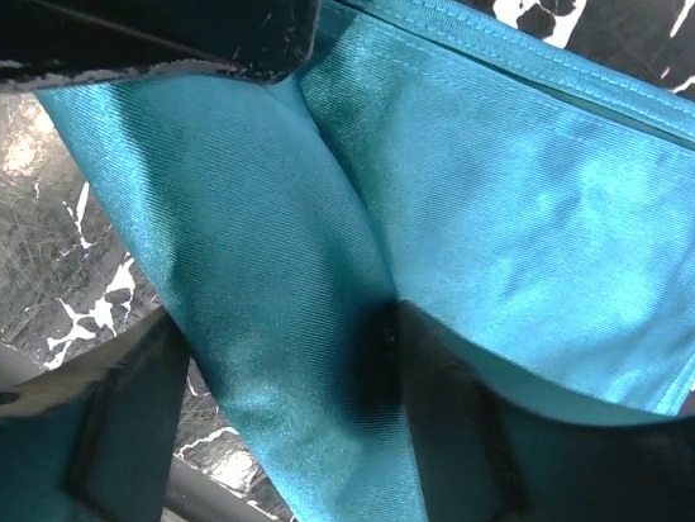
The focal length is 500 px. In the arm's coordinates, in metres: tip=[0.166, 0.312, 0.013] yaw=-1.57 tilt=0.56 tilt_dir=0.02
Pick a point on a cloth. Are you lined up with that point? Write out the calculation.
Cloth: pixel (453, 166)
Spot straight below the gripper: (291, 312)
Offset right in the image ≈ 0.046 m
Offset up in the image ≈ 0.043 m
Image right, in the arm's axes = (cos(yaw), sin(yaw)) = (cos(-1.57), sin(-1.57)) = (0.001, -1.000)
Image up, in the arm's axes = (-sin(yaw), cos(yaw)) = (1.000, 0.001)
Move = offset right · image right + offset up · image up = 0.046 · (0.001, -1.000) + 0.043 · (1.000, 0.001) = (0.043, -0.046) m
Target = tip + move = (0.166, 0.312) + (0.043, -0.046) = (0.209, 0.266) m
Distance to move = √(0.043² + (-0.046)²) = 0.063 m
Lined up (within 0.02 m)? 0.063 ≥ 0.02, so no
